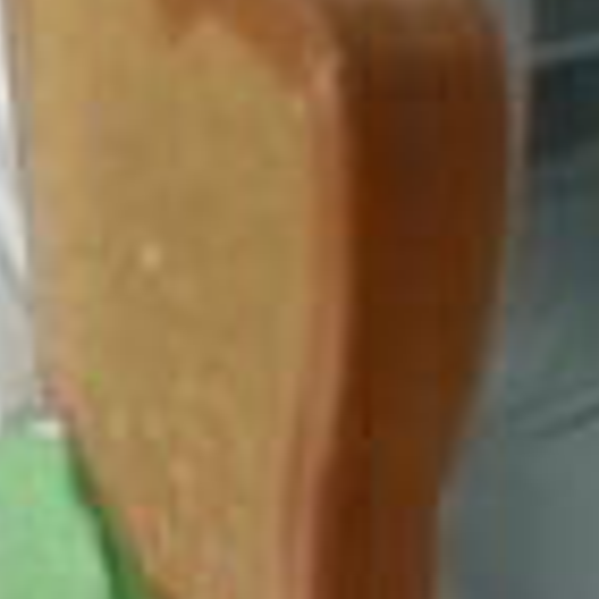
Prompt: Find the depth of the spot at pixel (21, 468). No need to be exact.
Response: ~0.22 m

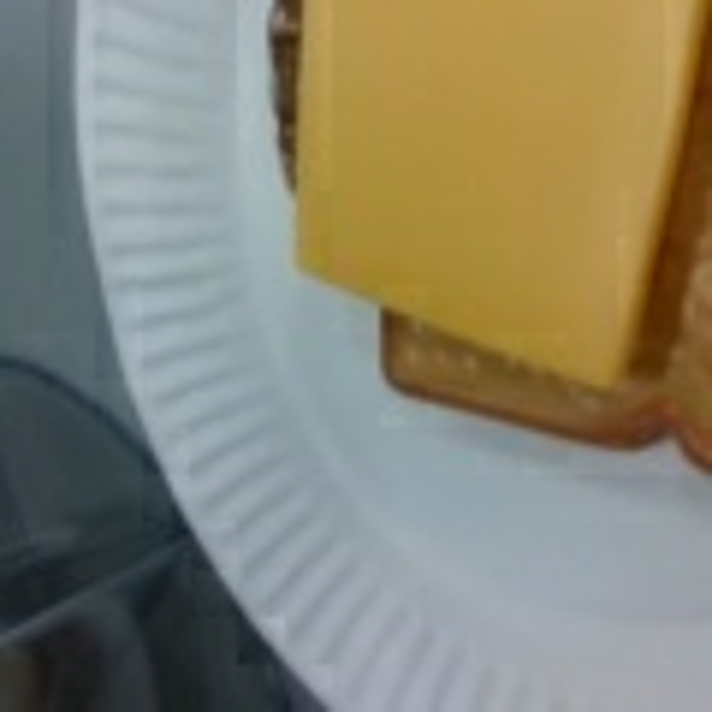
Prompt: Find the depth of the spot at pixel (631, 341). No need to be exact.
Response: ~0.12 m

